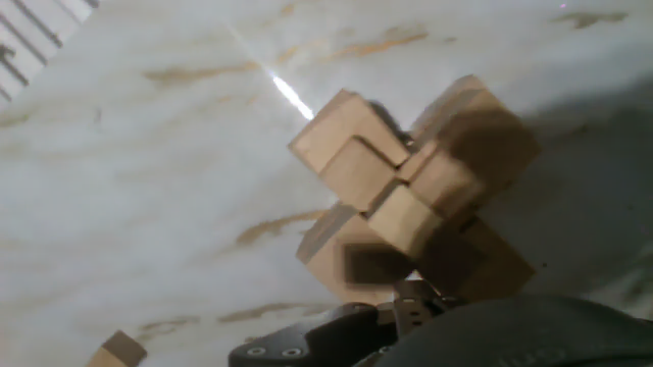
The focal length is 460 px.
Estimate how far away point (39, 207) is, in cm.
40.0
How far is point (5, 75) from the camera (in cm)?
38.7
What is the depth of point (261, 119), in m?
0.378
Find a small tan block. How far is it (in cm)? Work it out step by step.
Location: (404, 220)
Edges: (383, 202), (426, 240)
Apparent size = sqrt((426 - 383)^2 + (240 - 202)^2) = 57 px
Actual size: about 3.1 cm
Distance from the camera = focal length * actual size / apparent size = 460 * 3.1 / 57 = 25.0 cm
